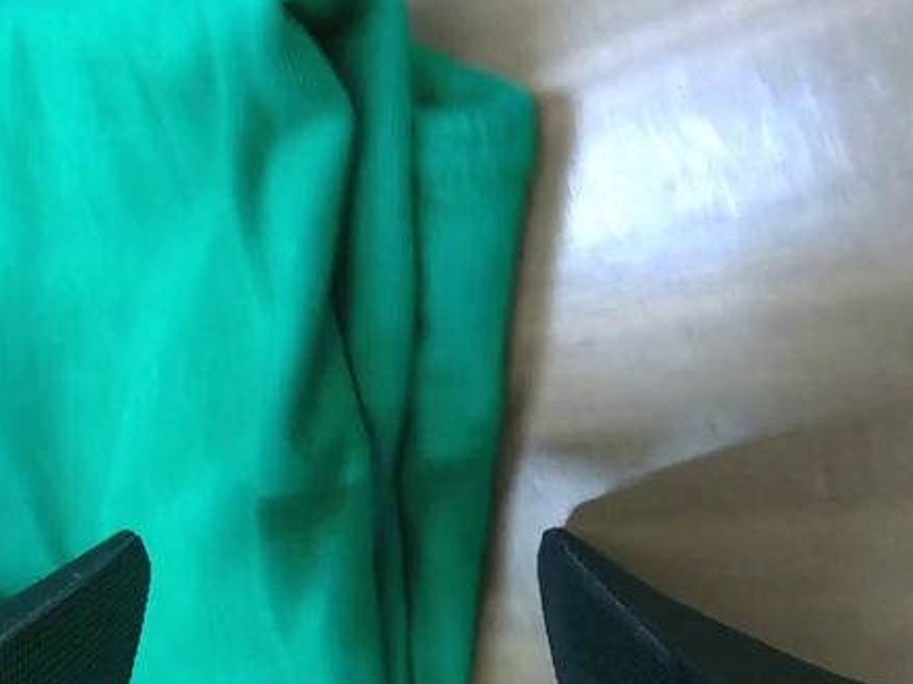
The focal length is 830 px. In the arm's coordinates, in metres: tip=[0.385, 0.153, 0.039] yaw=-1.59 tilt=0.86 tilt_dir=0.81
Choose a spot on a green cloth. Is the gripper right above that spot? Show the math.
Green cloth: at (168, 226)
Going straight down, the gripper lands at: (378, 529)
Error right in the image ≈ -0.055 m
Error up in the image ≈ 0.054 m
Image right, in the arm's axes = (cos(yaw), sin(yaw)) = (cos(-1.59), sin(-1.59)) = (-0.019, -1.000)
Image up, in the arm's axes = (-sin(yaw), cos(yaw)) = (1.000, -0.019)
Move = error right × image right + error up × image up = -0.055 × (-0.019, -1.000) + 0.054 × (1.000, -0.019) = (0.055, 0.054) m
Goal = tip + move = (0.385, 0.153) + (0.055, 0.054) = (0.440, 0.207) m
Distance to move = √(0.055² + 0.054²) = 0.077 m
Lined up (within 0.02 m)? 0.077 ≥ 0.02, so no
